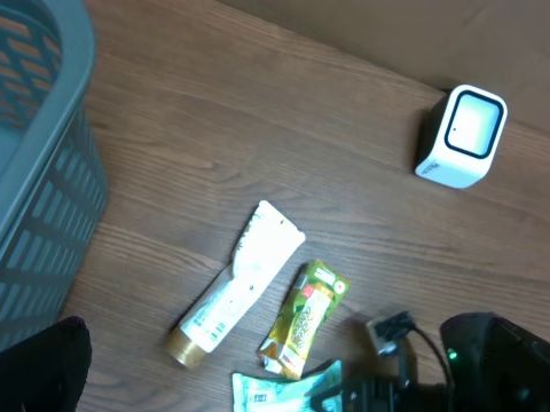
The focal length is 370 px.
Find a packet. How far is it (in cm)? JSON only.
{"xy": [316, 293], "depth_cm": 44.0}
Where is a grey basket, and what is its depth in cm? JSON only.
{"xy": [8, 179], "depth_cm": 19.0}
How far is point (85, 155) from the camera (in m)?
0.31
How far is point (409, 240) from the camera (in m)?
0.53
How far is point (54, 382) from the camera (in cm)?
8.1
